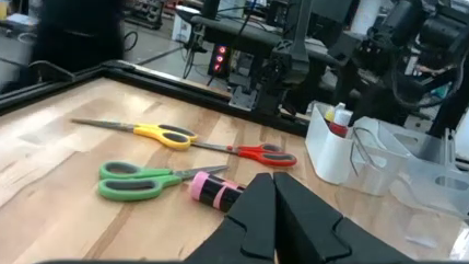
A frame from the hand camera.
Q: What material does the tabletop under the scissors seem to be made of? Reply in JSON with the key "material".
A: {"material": "wood"}
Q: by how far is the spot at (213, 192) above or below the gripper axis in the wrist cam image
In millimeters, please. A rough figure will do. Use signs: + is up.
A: -154
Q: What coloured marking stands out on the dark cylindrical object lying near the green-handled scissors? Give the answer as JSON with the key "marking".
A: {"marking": "pink bands"}
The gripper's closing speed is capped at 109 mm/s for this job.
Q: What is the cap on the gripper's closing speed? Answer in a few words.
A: 109 mm/s
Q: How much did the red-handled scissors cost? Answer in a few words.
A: Can't tell from the photo.
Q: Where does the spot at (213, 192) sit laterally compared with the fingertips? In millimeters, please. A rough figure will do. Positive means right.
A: -43
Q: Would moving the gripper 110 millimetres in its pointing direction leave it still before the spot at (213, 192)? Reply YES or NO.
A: YES
